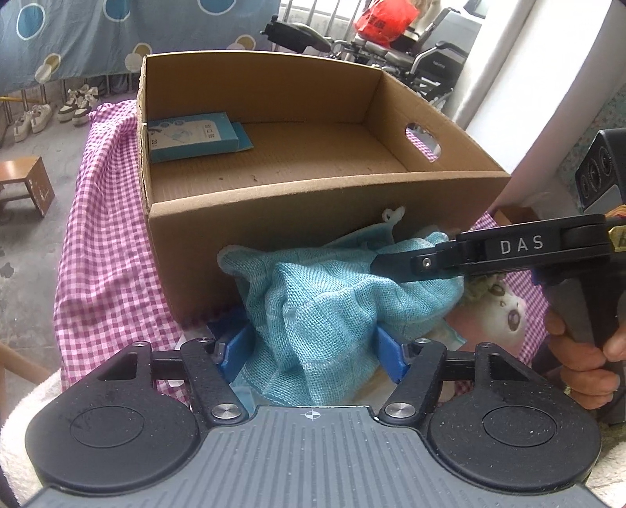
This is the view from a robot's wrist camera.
### From where the camera is, is the teal woven cloth near [325, 313] the more distant one compared to the pink checked tablecloth near [106, 242]? (Y/N)
N

### what's the real distance the pink checked tablecloth near [106, 242] to the teal woven cloth near [325, 313]
(Unit: cm) Just the number.
21.2

### Can you see whether the point at [332, 311] or the point at [226, 312] is farther from the camera?
point at [226, 312]

### Length of the straight line joining the plush toy near [505, 309] and the open cardboard box near [313, 203]? (Unit: cm) Just the number.
18.1

### Of the plush toy near [505, 309] and the open cardboard box near [313, 203], which sits deeper in the scene?
plush toy

### Which is closer to the camera if you compare the point at [198, 31] and the point at [348, 280]?
point at [348, 280]

### i need the depth for the point at [221, 304]
(Unit: cm) Just the number.
20.3

